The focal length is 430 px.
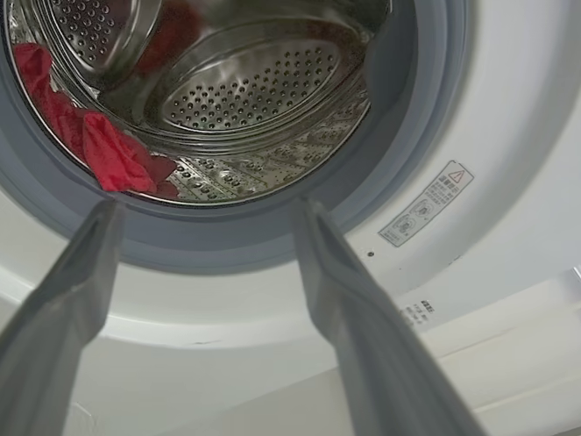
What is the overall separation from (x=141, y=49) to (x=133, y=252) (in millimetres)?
394

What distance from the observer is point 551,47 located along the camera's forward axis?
0.931 ft

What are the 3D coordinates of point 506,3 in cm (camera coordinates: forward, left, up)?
(26.6, -12.7, 12.7)

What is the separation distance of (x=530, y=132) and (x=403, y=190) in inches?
3.57

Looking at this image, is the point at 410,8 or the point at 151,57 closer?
the point at 410,8

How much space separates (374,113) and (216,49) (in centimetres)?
37.1

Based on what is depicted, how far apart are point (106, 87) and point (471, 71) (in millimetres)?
548

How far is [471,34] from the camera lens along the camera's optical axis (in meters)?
0.277

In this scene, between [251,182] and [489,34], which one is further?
[251,182]

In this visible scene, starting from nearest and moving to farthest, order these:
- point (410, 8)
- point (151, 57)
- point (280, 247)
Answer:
point (410, 8) < point (280, 247) < point (151, 57)

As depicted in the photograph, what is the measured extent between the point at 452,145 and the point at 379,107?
6.0 cm

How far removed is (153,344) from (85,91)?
438 millimetres

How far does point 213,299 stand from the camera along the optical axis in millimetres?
403

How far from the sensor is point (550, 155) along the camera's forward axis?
31.7 centimetres

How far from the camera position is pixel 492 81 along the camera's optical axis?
0.297 m

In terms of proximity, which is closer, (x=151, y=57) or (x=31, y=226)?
(x=31, y=226)

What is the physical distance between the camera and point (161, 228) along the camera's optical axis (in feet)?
1.254

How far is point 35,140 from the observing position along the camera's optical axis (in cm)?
33.8

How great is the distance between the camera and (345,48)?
661 millimetres

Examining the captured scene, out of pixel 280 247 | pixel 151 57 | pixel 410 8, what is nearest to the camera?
pixel 410 8

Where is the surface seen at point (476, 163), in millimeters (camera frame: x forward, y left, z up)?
(338, -133, 40)

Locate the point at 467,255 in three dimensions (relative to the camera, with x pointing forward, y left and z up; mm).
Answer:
(368, -136, -29)

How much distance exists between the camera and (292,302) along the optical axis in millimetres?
414
